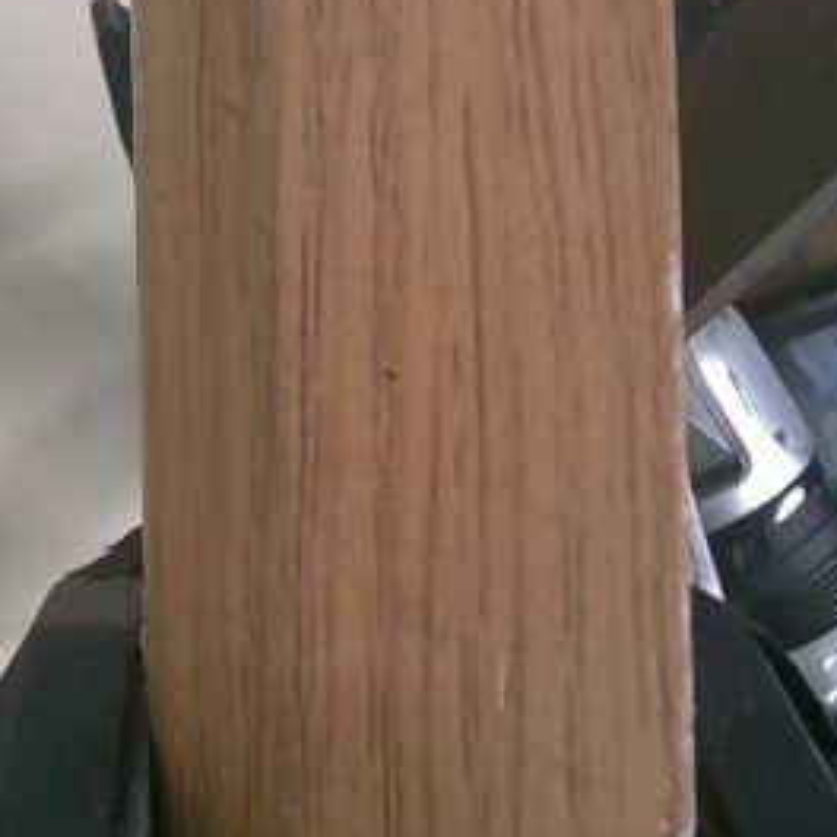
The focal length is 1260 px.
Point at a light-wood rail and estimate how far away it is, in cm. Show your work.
Location: (410, 464)
Opposite edges: (146, 469), (679, 456)
Apparent span = √((679 − 146)² + (469 − 456)²) = 533 px
Real span ≈ 3.0 cm
Distance from the camera = focal length × real span / apparent span = 1260 × 3.0 / 533 = 7.1 cm
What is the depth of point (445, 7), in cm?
7.2
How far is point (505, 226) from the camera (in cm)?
7.0
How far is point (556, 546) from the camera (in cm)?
6.8
